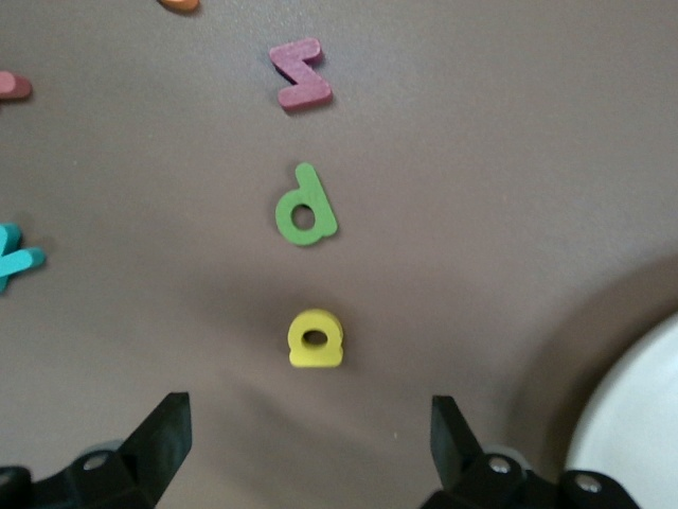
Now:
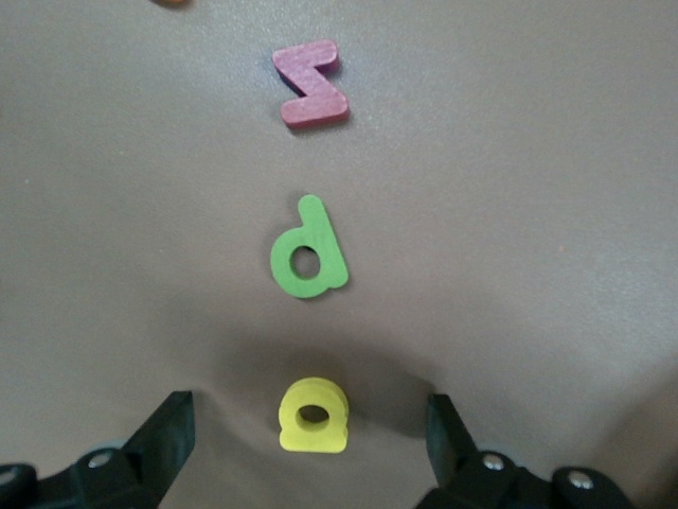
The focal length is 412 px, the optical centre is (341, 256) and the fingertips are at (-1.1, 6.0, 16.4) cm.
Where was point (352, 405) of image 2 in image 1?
[345, 328]
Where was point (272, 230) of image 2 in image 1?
[275, 193]
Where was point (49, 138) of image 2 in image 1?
[90, 126]
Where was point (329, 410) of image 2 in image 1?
[328, 334]
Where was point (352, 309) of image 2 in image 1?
[341, 252]
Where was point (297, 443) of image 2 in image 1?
[303, 361]
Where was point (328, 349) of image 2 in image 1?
[325, 284]
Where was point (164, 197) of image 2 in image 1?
[187, 170]
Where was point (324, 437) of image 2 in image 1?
[324, 355]
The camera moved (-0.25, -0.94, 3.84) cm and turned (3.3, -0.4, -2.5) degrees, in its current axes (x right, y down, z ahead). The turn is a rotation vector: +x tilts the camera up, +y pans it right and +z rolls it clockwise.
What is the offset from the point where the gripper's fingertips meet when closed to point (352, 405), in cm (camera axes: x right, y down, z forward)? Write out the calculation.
Same point in image 1: (345, 328)
Lens distortion: small
With the camera's turn undone = (345, 328) rotated by (-3.3, 0.4, 2.5) degrees = (344, 353)
Shift in y = 353 - 405 = -52 px
Pixels from centre = 353 - 256 = 97 px
Depth = (focal length * move down - pixels from centre * move ahead) / shift = (412 * (-0.94) - 97 * 3.84) / (-52) = (-387.28 - 372.48) / (-52) = -759.76 / (-52) = 14.6 cm
Right of the camera = (x - centre x) * depth / focal length = (352 - 341) * 14.6 / 412 = 0.4 cm
Down from the camera = (y - centre y) * depth / focal length = (405 - 256) * 14.6 / 412 = 5.3 cm
Offset = (right, down, depth) - fingertips = (0.4, 5.3, 14.6) - (-1.1, 6.0, 16.4) = (1.5, -0.7, -1.8) cm
If I closed now, would that point be between the fingertips? yes
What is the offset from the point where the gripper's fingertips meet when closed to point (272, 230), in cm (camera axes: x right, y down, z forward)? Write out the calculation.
Same point in image 1: (275, 193)
Lens distortion: small
With the camera's turn undone = (275, 193) rotated by (-3.3, 0.4, 2.5) degrees = (281, 214)
Shift in y = 214 - 230 = -16 px
Pixels from centre = 214 - 256 = -42 px
Depth = (focal length * move down - pixels from centre * move ahead) / shift = (412 * (-0.94) - (-42) * 3.84) / (-16) = (-387.28 - (-161.28)) / (-16) = -226 / (-16) = 14.1 cm
Right of the camera = (x - centre x) * depth / focal length = (272 - 341) * 14.1 / 412 = -2.4 cm
Down from the camera = (y - centre y) * depth / focal length = (230 - 256) * 14.1 / 412 = -0.9 cm
Offset = (right, down, depth) - fingertips = (-2.4, -0.9, 14.1) - (-1.1, 6.0, 16.4) = (-1.3, -6.9, -2.3) cm
If I closed now, would that point be between the fingertips? no
